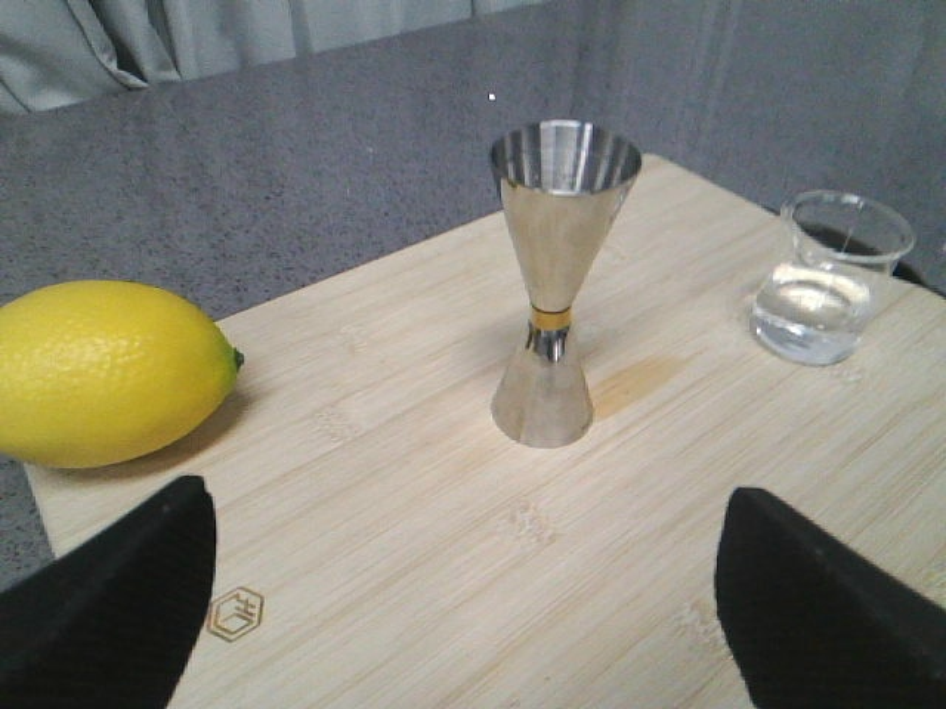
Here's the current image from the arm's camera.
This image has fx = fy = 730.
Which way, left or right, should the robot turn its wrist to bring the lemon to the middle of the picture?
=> left
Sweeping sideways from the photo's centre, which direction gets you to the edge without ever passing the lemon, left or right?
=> right
